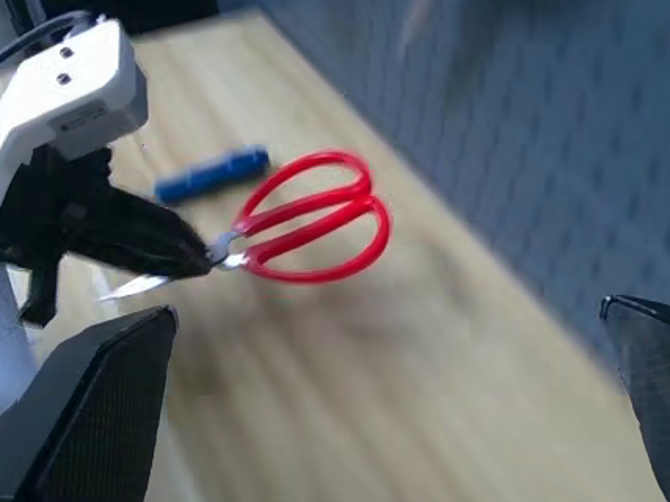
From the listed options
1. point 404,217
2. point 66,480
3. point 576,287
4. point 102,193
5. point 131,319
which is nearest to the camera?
point 66,480

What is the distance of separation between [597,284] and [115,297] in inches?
11.03

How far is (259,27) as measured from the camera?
0.61 metres

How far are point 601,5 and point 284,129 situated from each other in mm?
276

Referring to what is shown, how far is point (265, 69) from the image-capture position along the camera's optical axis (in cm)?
55.7

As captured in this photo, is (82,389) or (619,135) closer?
(82,389)

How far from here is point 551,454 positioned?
1.049ft

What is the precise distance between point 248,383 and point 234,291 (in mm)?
67

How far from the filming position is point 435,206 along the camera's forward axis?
44.1 cm

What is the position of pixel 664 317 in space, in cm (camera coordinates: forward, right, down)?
(8.8, 4.8, 1.0)

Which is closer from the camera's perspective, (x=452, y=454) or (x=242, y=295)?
(x=452, y=454)

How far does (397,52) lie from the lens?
0.43 m

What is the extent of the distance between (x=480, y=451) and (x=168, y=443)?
0.16 meters

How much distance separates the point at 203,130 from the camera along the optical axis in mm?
495

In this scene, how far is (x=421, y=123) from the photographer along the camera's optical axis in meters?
0.43

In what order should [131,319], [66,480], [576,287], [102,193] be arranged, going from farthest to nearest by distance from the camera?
[576,287]
[102,193]
[131,319]
[66,480]

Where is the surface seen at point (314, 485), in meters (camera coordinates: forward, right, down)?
(0.306, -0.010, 0.118)

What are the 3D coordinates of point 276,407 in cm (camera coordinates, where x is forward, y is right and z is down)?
(33.3, -3.1, 8.5)

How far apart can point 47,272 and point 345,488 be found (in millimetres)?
176

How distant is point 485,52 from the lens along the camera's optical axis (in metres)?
0.35

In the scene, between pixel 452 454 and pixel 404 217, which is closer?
pixel 452 454

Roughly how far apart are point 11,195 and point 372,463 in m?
0.21

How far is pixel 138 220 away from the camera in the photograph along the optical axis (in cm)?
29.5
